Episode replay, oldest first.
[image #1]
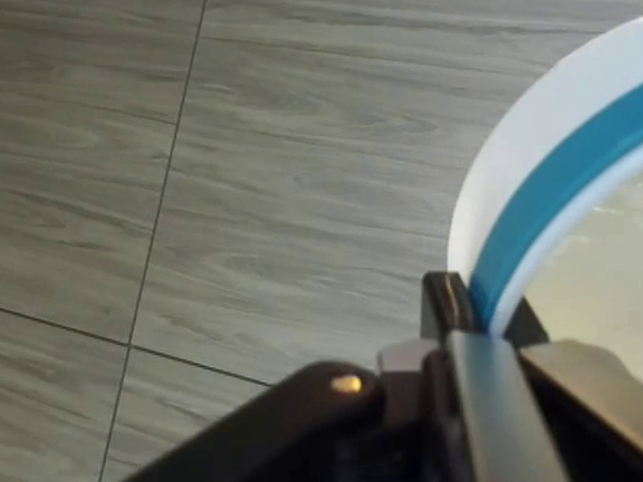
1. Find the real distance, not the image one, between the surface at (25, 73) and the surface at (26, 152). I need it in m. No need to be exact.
roughly 0.2 m
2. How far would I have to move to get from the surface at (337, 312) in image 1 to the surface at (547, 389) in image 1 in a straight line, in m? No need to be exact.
roughly 1.5 m
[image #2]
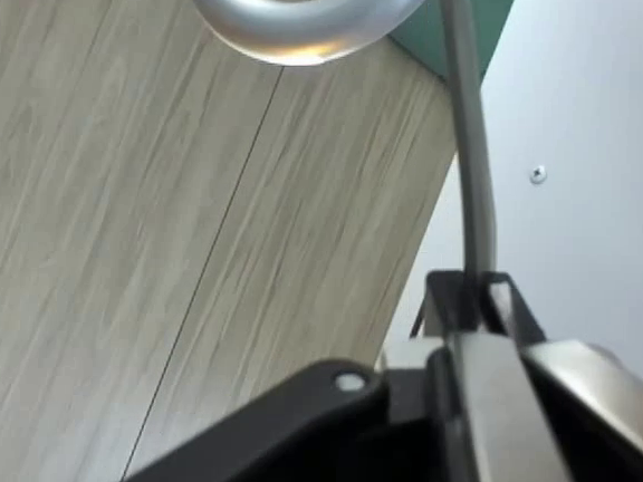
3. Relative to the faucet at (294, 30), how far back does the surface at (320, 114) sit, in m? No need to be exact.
roughly 1.7 m
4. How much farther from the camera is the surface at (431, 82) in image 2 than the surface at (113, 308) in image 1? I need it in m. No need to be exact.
0.5 m
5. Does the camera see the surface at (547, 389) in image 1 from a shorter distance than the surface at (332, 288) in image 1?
yes
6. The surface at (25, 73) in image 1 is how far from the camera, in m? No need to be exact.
roughly 1.8 m
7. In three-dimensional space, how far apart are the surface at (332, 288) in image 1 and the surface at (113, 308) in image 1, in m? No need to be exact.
roughly 0.5 m
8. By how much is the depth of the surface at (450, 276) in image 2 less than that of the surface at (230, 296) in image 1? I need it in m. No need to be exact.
1.5 m
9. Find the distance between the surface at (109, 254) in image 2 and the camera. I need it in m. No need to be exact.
roughly 1.6 m
